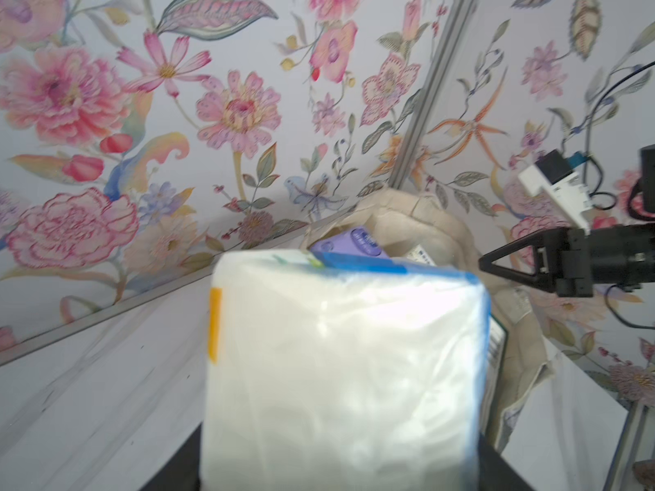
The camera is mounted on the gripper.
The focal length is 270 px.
[INFO] range the surface at column 103, row 203 to the surface at column 16, row 419: 0.303 m
[INFO] the surface at column 70, row 182–the surface at column 203, row 262 distance: 0.268 m
[INFO] the surface at column 501, row 202 / the surface at column 410, row 131 distance: 0.297 m
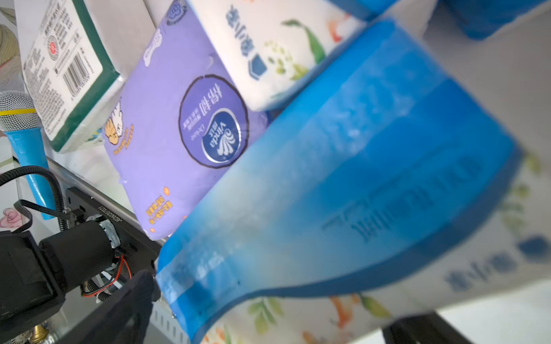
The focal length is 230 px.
[INFO] range the surface at column 75, row 202 to the surface at column 8, row 101: 0.154 m
[INFO] the surface at column 107, row 100–the surface at column 69, row 220 distance: 0.208 m
[INFO] the surface at column 310, row 127 / the surface at column 407, row 329 distance: 0.072 m
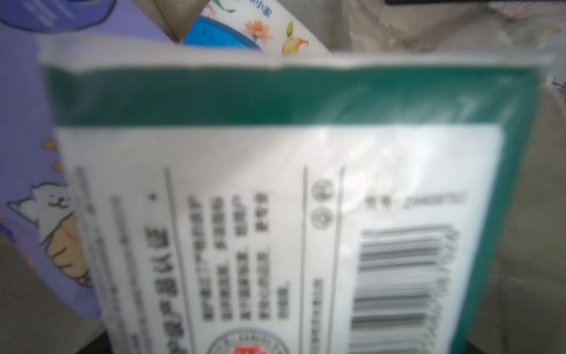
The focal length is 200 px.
[INFO] range the surface at column 118, row 317 to the surface at column 393, row 298: 0.070 m
[INFO] the surface at column 430, row 322–the surface at column 131, row 304 distance: 0.078 m
[INFO] the surface at column 122, row 309 / the surface at column 174, row 320 distance: 0.013 m
